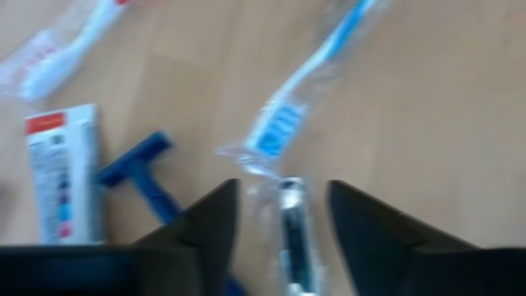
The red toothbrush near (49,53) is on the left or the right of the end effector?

left

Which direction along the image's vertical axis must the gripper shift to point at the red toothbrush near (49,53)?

up

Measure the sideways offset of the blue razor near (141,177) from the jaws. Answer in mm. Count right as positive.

-73

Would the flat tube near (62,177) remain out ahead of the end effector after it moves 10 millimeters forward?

Yes.

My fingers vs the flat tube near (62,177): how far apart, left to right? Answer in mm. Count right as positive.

-113

